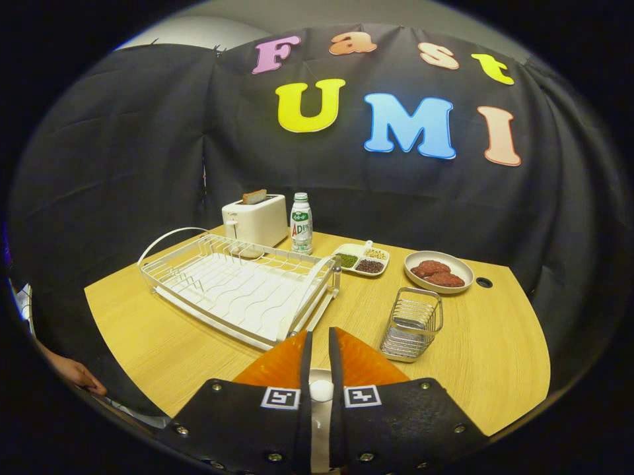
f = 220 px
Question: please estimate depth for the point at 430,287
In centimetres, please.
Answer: about 43.7 centimeters

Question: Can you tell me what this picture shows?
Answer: It shows a gripper in front of a wooden table holding a dish rack, a toaster, a bottle, a wire basket, a divided dish of toppings and a plate of brownish-red patties, with colorful letters on a black curtain behind.

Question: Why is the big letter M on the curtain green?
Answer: The big letter M is actually blue, not green.

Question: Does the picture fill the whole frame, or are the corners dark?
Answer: The corners are dark, because the wide, fisheye-like view forms a rounded image.

